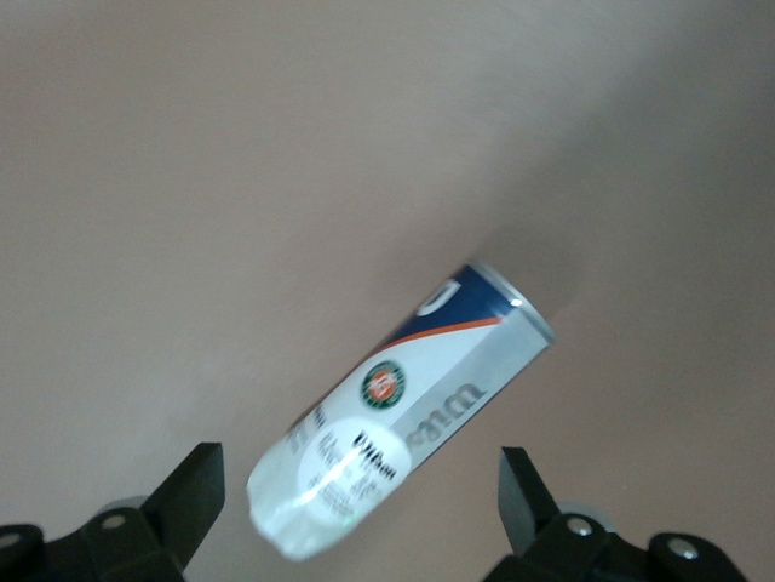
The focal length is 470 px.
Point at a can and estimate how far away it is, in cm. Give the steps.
Pixel: (475, 334)
Edges: (261, 534), (518, 292)
Apparent span = √((518 − 261)² + (534 − 292)²) = 353 px
True span ≈ 21.1 cm
Distance from the camera = focal length × true span ÷ apparent span = 470 × 21.1 ÷ 353 = 28.1 cm
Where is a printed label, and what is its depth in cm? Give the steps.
Pixel: (356, 461)
Edges: (307, 510), (388, 429)
Apparent span = √((388 − 307)² + (510 − 429)²) = 115 px
True span ≈ 6.9 cm
Distance from the camera = focal length × true span ÷ apparent span = 470 × 6.9 ÷ 115 = 28.2 cm
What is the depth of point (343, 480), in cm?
27.4
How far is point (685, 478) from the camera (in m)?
0.354
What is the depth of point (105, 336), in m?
0.335
